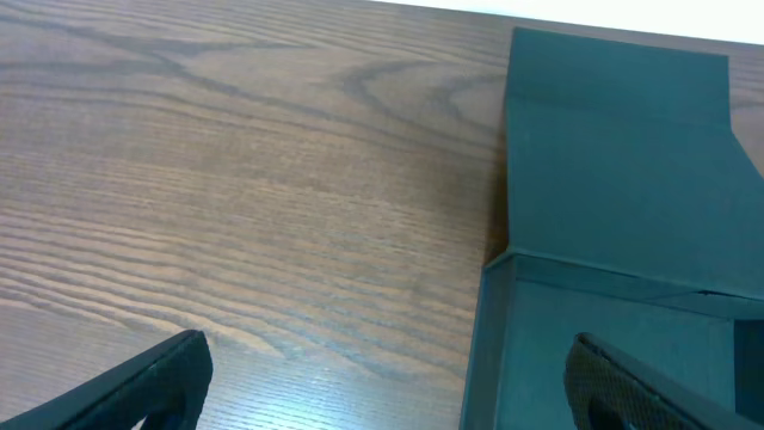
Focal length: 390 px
Prompt: Does the box at (629, 264) lie on the left-hand or right-hand side of the gripper?
Response: right

Prompt: The box at (629, 264) — how far ahead of the fingertips along the approach axis? Round it.
Response: about 5 inches

